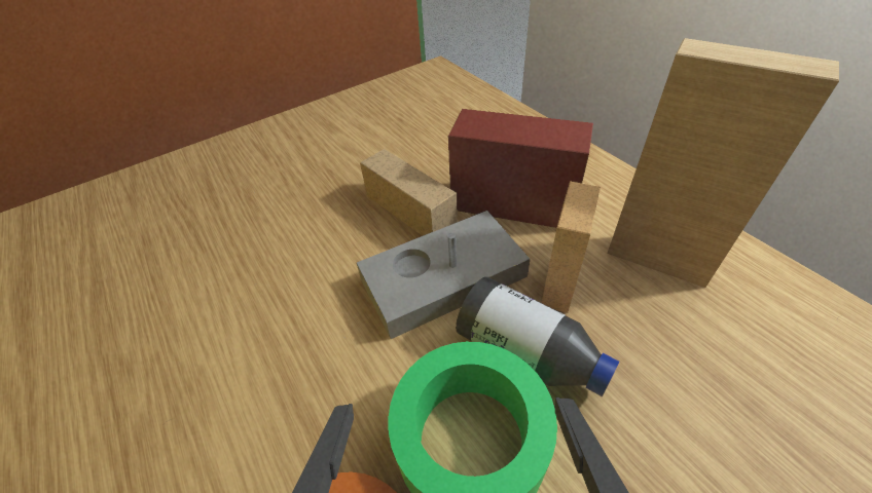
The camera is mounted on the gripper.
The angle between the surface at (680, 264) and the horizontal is 90 degrees.
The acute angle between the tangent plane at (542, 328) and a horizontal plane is 10 degrees.
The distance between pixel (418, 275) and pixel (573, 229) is 0.16 m.
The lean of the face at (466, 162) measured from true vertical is 0 degrees.
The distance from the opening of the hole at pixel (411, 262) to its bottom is 0.01 m.
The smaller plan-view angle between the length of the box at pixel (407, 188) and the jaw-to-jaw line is 47 degrees.
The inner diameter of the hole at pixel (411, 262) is 0.04 m.
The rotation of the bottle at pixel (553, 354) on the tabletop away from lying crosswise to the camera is 36 degrees.
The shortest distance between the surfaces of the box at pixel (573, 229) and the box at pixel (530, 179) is 0.05 m.
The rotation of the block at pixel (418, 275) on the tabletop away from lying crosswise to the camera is 27 degrees.
